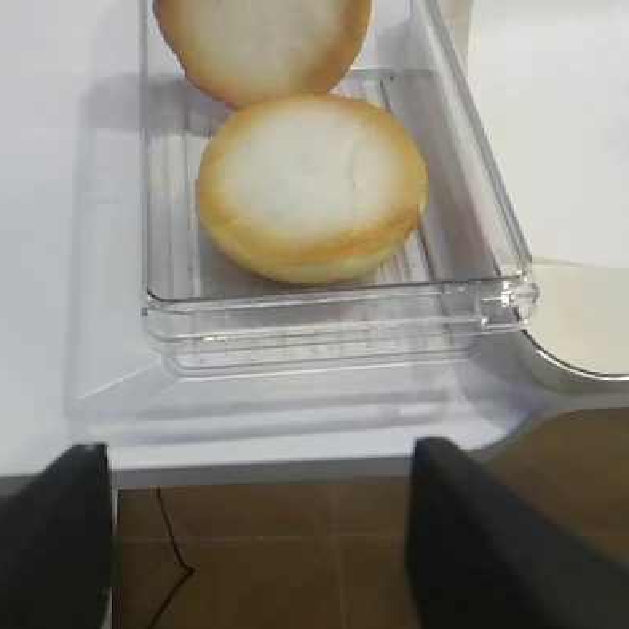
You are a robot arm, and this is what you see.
the top bun at 248,51 offset above or below gripper aim (wrist camera) (meters; use signs: + is up):
0.065
jaw tips to the top bun at 248,51 forward along the approach axis (meters):
0.281
